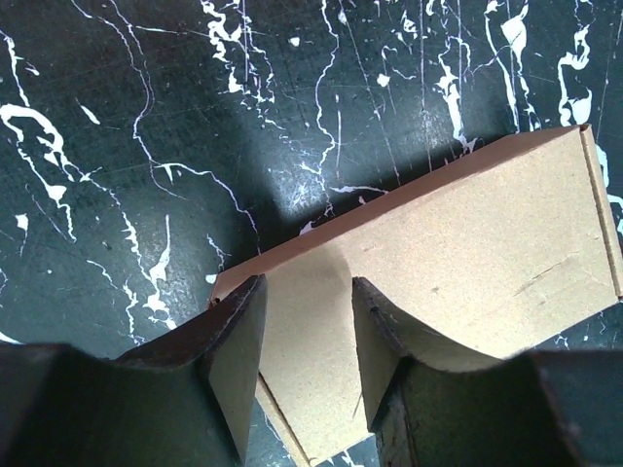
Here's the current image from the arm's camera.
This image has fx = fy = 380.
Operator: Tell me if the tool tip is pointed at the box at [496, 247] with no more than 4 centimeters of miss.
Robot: no
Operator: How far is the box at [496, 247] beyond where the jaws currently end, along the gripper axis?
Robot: Around 25 millimeters to go.
